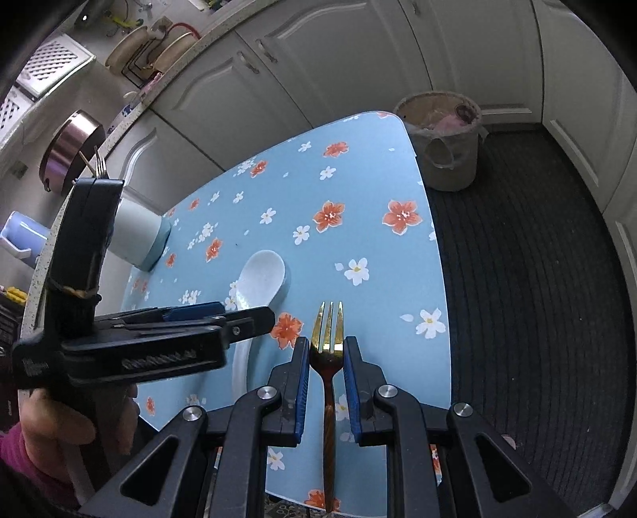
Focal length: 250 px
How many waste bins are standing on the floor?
There is one waste bin on the floor.
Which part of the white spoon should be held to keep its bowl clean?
Hold it by the handle
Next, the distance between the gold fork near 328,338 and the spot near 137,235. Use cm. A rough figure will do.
38 cm.
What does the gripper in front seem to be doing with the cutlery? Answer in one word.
Grasping
